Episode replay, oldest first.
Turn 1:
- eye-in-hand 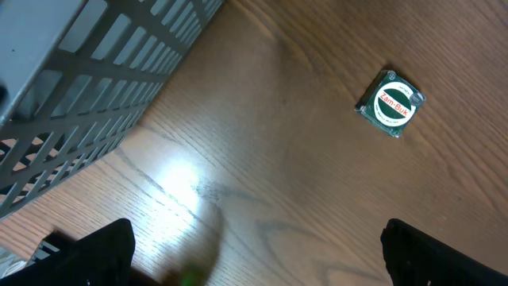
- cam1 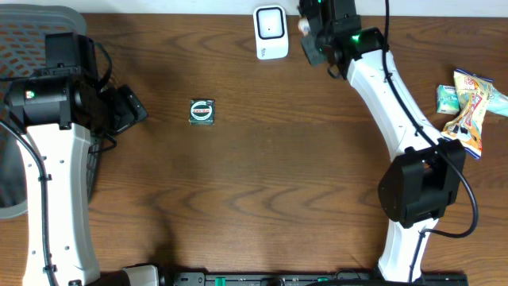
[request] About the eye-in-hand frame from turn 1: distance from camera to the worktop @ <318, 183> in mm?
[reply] 362
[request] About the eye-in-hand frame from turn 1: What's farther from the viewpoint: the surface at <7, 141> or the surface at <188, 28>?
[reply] surface at <188, 28>
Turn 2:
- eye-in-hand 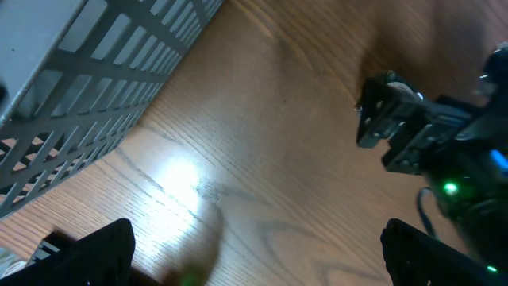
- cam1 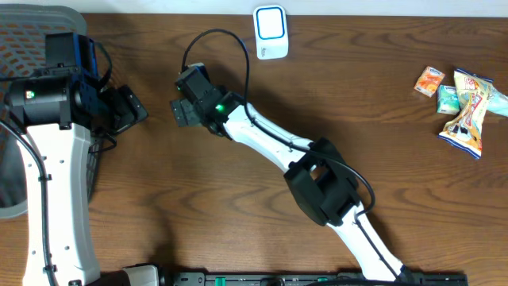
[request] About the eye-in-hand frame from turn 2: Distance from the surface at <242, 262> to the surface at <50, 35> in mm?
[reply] 359
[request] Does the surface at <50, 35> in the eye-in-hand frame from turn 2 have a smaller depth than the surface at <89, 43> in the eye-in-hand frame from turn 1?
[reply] yes
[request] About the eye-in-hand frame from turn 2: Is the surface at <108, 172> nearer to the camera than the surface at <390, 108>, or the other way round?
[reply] surface at <390, 108>
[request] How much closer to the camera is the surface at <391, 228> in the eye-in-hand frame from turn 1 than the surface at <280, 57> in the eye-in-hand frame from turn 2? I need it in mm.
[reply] 247
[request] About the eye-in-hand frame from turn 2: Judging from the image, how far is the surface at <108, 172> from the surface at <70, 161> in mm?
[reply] 151
